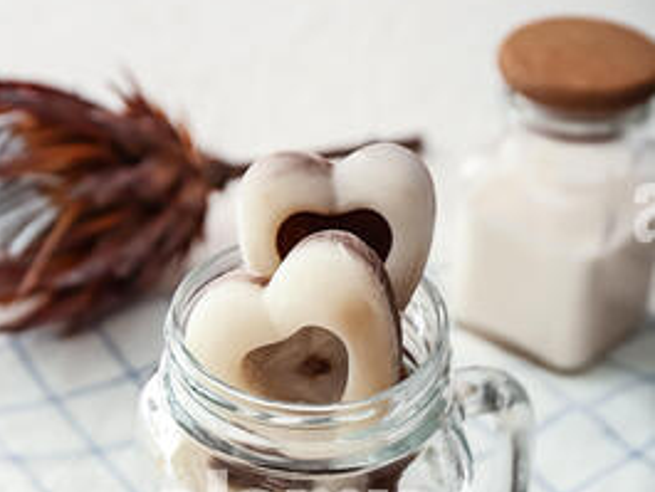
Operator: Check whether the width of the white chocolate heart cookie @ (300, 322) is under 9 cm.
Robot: yep
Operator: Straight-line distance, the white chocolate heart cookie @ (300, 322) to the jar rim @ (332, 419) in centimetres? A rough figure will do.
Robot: 3 cm
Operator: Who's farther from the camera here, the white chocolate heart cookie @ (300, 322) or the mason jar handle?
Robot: the mason jar handle
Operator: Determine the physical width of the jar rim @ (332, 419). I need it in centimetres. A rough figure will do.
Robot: 7 cm
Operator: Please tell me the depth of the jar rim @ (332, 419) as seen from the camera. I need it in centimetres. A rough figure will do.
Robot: 56 cm
